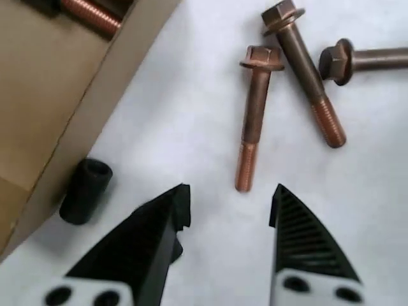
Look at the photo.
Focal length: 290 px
Quick one: depth of the short black cylindrical sleeve near [86, 190]? 15.6 centimetres
What is the distance between the short black cylindrical sleeve near [86, 190] and the spot at pixel [333, 158], measured point to point? 13.5 centimetres
What depth would a depth sensor at the camera report for the spot at pixel [333, 158]? 15.7 centimetres
Depth of the spot at pixel [280, 35] from the viewer? 13.2 centimetres
distance from camera to the spot at pixel [404, 32]? 13.8 centimetres
Find the real distance, not the image one, between the spot at pixel [363, 262] and the spot at pixel [280, 35]. 14.0 centimetres
